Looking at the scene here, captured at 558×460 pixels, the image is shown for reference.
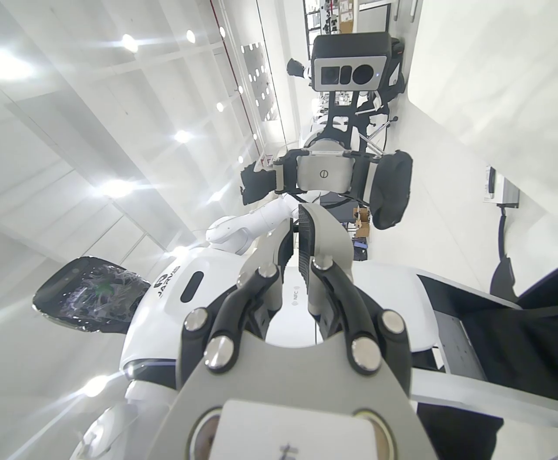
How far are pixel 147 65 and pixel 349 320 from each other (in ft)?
18.351

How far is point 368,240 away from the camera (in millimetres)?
4873

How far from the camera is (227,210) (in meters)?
6.040

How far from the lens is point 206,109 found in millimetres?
5115

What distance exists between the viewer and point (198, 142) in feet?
16.127

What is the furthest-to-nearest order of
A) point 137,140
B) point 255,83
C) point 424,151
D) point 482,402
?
point 255,83
point 137,140
point 424,151
point 482,402

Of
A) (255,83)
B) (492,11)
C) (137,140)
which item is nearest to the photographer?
(492,11)

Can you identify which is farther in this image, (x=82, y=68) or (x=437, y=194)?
(x=82, y=68)

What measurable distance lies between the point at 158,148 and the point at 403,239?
489.1 centimetres

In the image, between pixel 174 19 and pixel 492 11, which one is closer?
pixel 492 11

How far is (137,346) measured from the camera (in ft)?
1.201

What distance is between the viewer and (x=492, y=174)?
1016 millimetres

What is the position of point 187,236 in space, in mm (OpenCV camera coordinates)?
(-2760, 537, 4918)

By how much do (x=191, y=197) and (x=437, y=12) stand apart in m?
5.319

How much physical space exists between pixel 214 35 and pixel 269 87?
5.936 ft

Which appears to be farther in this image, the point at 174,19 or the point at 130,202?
the point at 174,19

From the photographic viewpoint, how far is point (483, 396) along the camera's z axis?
0.322m

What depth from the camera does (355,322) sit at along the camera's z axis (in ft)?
0.219

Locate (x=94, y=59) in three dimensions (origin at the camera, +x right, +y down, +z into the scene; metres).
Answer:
(-3.262, -2.516, 3.130)

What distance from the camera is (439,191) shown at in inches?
65.42

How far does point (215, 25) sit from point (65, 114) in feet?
14.618

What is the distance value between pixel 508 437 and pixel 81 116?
17.839ft

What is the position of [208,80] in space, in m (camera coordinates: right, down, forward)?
(-2.296, -3.531, 5.080)
